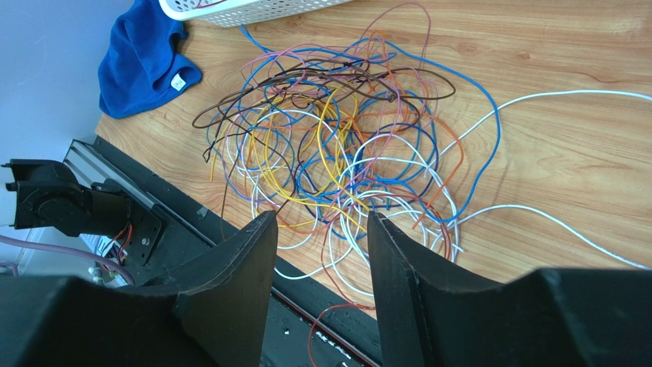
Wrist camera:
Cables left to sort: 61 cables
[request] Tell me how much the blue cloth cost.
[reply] The photo doesn't show what the blue cloth cost, so I can't tell.
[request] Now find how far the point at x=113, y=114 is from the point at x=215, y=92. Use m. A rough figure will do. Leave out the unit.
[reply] 0.26
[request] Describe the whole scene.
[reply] A tangled pile of thin cables in white, blue, yellow, black, red and pink lies on a wooden tabletop. A blue cloth and part of a white basket are near the top, and black robotic hardware is at the lower left. Two dark gripper fingers reach in from the bottom of the view.
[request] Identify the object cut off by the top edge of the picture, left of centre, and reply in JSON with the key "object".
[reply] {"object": "white plastic basket"}
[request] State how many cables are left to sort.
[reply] There are 61 cables left to sort.
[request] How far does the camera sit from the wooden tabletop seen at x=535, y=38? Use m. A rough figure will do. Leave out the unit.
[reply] 0.28
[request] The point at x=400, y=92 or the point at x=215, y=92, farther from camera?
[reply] point at x=215, y=92
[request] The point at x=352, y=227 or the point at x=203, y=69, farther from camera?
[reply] point at x=203, y=69
